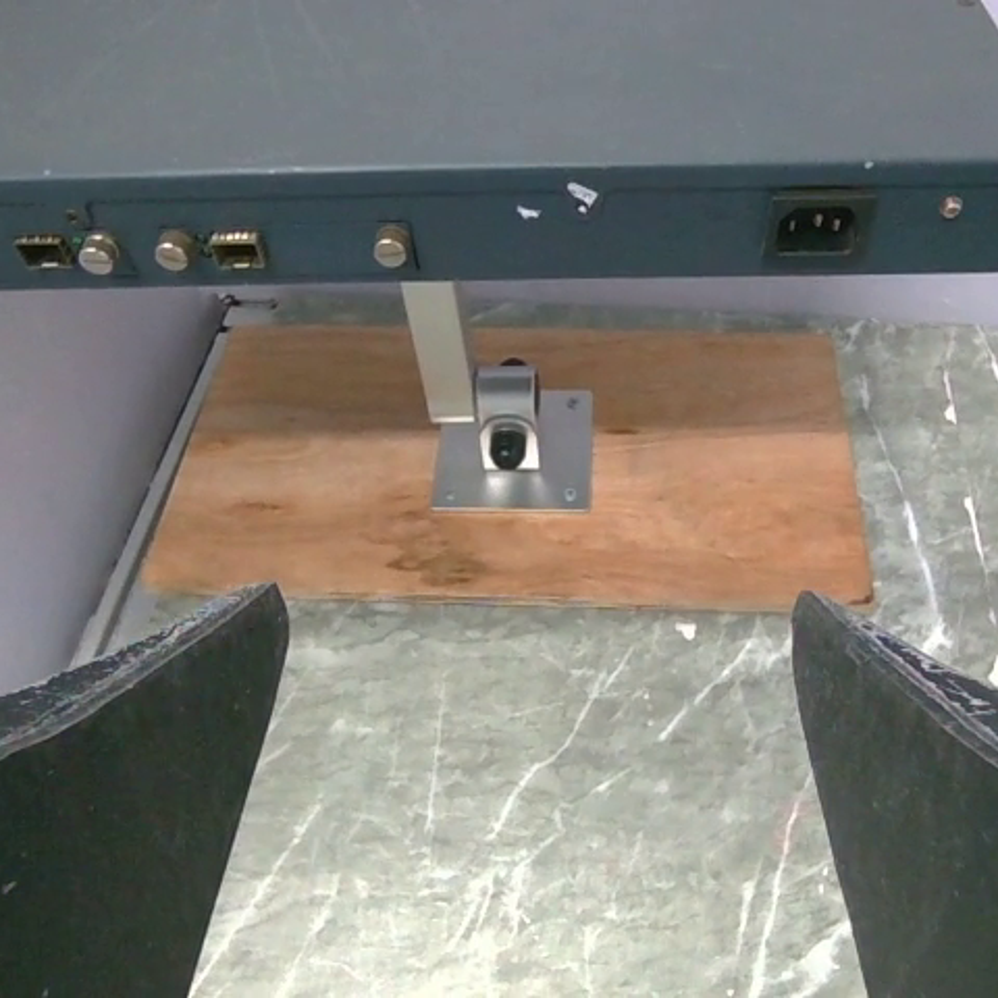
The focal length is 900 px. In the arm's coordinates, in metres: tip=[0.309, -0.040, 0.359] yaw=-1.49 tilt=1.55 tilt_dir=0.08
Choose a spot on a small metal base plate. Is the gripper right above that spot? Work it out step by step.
Small metal base plate: pixel (473, 489)
Spot straight below the gripper: (556, 989)
Offset right in the image ≈ -0.059 m
Offset up in the image ≈ 0.280 m
Image right, in the arm's axes = (cos(yaw), sin(yaw)) = (cos(-1.49), sin(-1.49)) = (0.081, -0.997)
Image up, in the arm's axes = (-sin(yaw), cos(yaw)) = (0.997, 0.081)
Move = offset right × image right + offset up × image up = -0.059 × (0.081, -0.997) + 0.280 × (0.997, 0.081) = (0.274, 0.082) m
New position = tip + move = (0.309, -0.040) + (0.274, 0.082) = (0.583, 0.042) m
Length of the move = √(0.274² + 0.082²) = 0.286 m
Lined up (within 0.02 m)? 0.286 ≥ 0.02, so no
